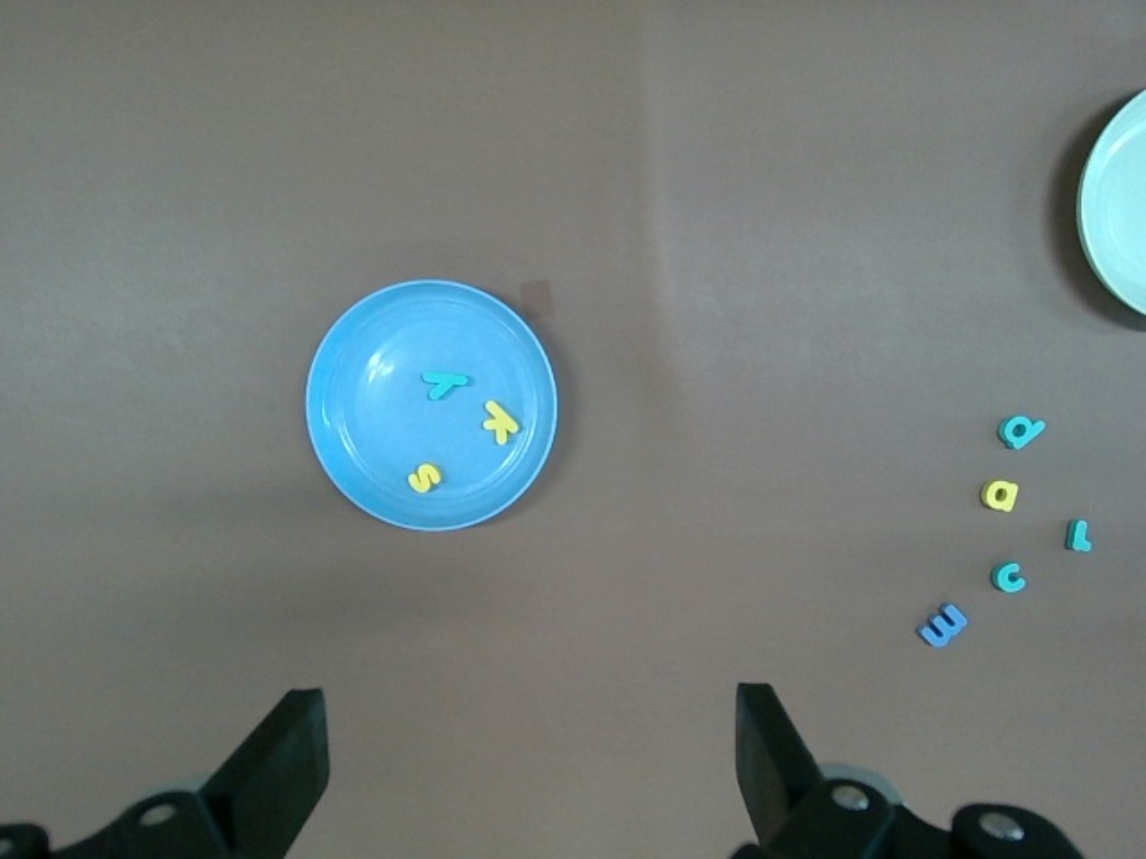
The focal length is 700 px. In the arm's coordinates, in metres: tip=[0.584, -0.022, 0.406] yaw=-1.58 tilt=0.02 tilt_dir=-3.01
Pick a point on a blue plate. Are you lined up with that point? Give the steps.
Blue plate: pixel (432, 389)
Going straight down, the gripper lands at: (565, 460)
Offset right in the image ≈ -0.107 m
Offset up in the image ≈ 0.062 m
Image right, in the arm's axes = (cos(yaw), sin(yaw)) = (cos(-1.58), sin(-1.58)) = (-0.009, -1.000)
Image up, in the arm's axes = (-sin(yaw), cos(yaw)) = (1.000, -0.009)
Move = offset right × image right + offset up × image up = -0.107 × (-0.009, -1.000) + 0.062 × (1.000, -0.009) = (0.063, 0.106) m
Goal = tip + move = (0.584, -0.022) + (0.063, 0.106) = (0.647, 0.084) m
Distance to move = √(0.063² + 0.106²) = 0.123 m
Lined up (within 0.02 m)? 0.123 ≥ 0.02, so no
